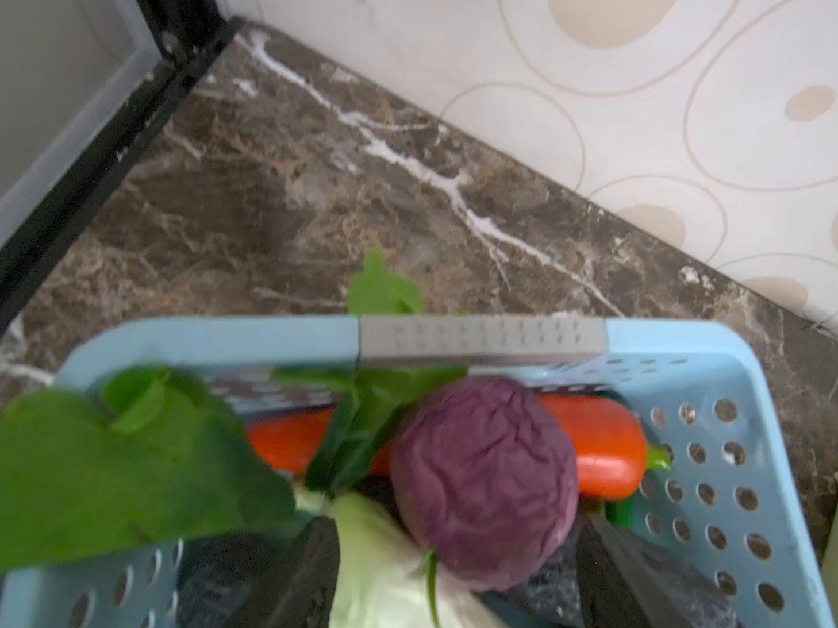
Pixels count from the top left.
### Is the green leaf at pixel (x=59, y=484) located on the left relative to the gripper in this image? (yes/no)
yes

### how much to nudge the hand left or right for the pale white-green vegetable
My estimate is 0.7 inches to the left.

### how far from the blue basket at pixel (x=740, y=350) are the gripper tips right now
Around 4.9 inches to the blue basket.

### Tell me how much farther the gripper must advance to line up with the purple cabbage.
Looks like 0.5 inches.

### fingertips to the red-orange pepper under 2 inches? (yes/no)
no

